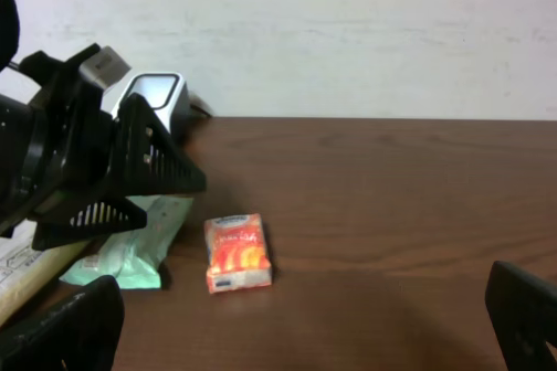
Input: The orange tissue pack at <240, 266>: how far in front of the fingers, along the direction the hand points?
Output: Around 15.8 centimetres forward.
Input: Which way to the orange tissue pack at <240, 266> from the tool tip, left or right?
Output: That's left.
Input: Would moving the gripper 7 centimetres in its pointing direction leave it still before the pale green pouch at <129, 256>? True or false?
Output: true
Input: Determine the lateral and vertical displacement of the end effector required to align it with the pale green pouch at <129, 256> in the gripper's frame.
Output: Move 13.6 centimetres left and 11.4 centimetres down.
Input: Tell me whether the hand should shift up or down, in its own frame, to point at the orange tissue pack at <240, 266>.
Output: The gripper should go down.
